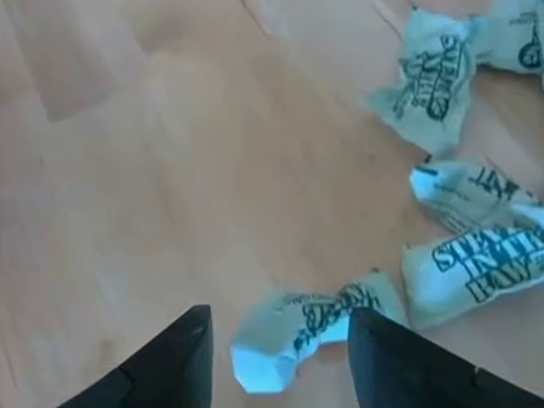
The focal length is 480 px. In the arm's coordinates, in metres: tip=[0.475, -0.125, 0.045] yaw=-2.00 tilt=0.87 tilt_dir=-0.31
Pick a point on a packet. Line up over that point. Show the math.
Packet: at (298, 321)
Spot straight below the gripper: (283, 329)
Gap right in the image ≈ 0.004 m
Gap up in the image ≈ 0.002 m
Image right, in the arm's axes = (cos(yaw), sin(yaw)) = (cos(-2.00), sin(-2.00)) = (-0.416, -0.909)
Image up, in the arm's axes = (-sin(yaw), cos(yaw)) = (0.909, -0.416)
Move = gap right × image right + gap up × image up = 0.004 × (-0.416, -0.909) + 0.002 × (0.909, -0.416) = (0.000, -0.004) m
Target = tip + move = (0.475, -0.125) + (0.000, -0.004) = (0.475, -0.129) m
Length of the move = √(0.000² + (-0.004)²) = 0.004 m
Lined up before the move (within 0.02 m)? 0.004 < 0.02, so yes
